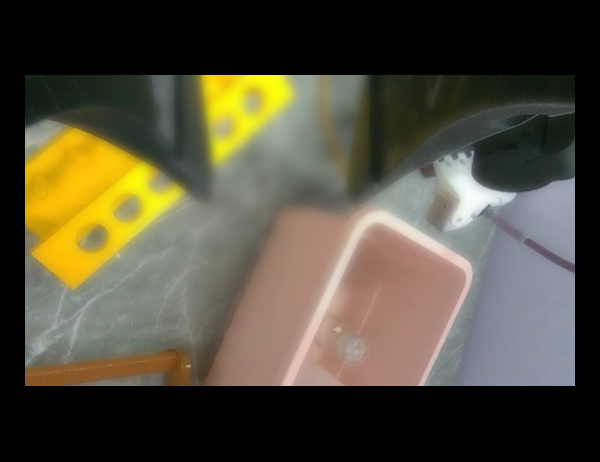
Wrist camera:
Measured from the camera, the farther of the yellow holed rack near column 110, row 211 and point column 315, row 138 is point column 315, row 138.
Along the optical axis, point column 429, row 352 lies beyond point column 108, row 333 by 3.6 inches.
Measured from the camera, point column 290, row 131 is 17.7 inches away.
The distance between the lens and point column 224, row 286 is 17.7 inches.
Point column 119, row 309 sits 15.0 inches from the camera.
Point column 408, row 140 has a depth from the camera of 3.7 inches.
